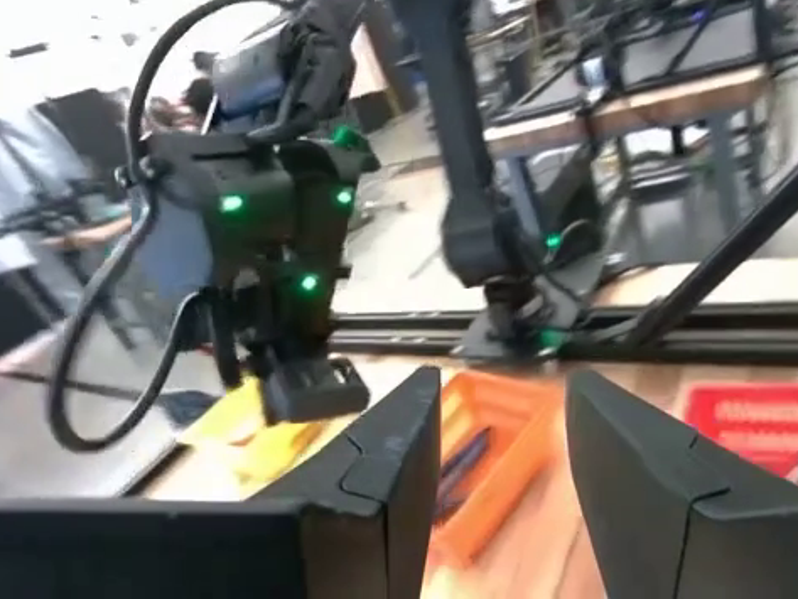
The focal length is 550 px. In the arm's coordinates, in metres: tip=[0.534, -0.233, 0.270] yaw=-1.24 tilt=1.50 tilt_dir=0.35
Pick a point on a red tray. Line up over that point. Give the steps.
Red tray: at (771, 422)
Going straight down, the gripper lands: below the image
Offset right in the image ≈ 0.146 m
Offset up in the image ≈ 0.214 m
Image right, in the arm's axes = (cos(yaw), sin(yaw)) = (cos(-1.24), sin(-1.24)) = (0.325, -0.946)
Image up, in the arm's axes = (-sin(yaw), cos(yaw)) = (0.946, 0.325)
Move = offset right · image right + offset up · image up = 0.146 · (0.325, -0.946) + 0.214 · (0.946, 0.325) = (0.250, -0.069) m
New position = tip + move = (0.534, -0.233) + (0.250, -0.069) = (0.784, -0.302) m
Distance to move = √(0.250² + (-0.069)²) = 0.259 m
Already lined up (within 0.02 m)? 0.259 ≥ 0.02, so no
